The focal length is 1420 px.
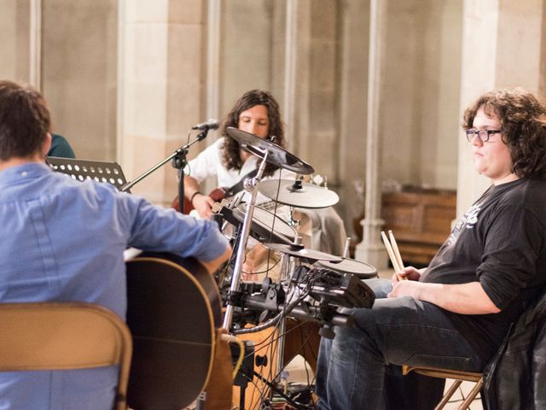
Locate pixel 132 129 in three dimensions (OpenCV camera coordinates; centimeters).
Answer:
(-98, -53, 991)

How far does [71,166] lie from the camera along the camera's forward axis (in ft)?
17.7

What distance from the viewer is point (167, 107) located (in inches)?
381

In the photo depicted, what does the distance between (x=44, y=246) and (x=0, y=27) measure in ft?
28.0

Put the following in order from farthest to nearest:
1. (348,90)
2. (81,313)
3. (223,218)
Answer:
(348,90) → (223,218) → (81,313)

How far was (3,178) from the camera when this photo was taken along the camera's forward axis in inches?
115

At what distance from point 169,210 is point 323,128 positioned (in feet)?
30.4

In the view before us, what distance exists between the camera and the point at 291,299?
410cm

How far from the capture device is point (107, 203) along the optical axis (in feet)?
9.77

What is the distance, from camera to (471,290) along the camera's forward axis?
13.3 feet

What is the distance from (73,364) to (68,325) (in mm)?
109

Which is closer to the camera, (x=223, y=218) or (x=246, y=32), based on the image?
(x=223, y=218)

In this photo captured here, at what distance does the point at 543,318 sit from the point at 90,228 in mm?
1551

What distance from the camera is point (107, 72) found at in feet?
39.6

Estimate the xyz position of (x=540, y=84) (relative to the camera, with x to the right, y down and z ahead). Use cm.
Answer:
(130, -58, 687)

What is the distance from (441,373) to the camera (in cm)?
424

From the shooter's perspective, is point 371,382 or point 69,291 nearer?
point 69,291

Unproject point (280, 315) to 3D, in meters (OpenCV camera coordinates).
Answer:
(0.02, 0.32, 4.08)

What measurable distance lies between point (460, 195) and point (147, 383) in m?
4.53

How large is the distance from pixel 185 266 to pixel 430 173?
31.7ft

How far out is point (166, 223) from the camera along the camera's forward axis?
3.08m

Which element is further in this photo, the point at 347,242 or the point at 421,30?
the point at 421,30

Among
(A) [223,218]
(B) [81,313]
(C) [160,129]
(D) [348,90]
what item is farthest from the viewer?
(D) [348,90]
